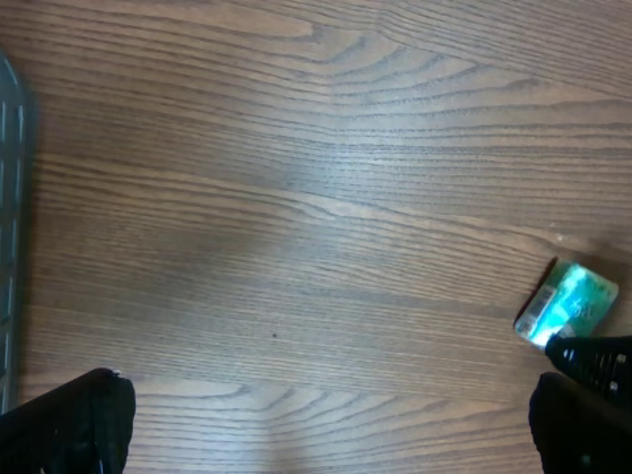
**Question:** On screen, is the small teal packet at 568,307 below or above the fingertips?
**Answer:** Above

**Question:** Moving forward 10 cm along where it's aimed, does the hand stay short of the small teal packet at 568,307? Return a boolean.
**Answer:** True

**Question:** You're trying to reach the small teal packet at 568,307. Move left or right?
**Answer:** Right

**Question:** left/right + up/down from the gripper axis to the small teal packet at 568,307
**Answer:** Right 20.2 cm; down 13.7 cm

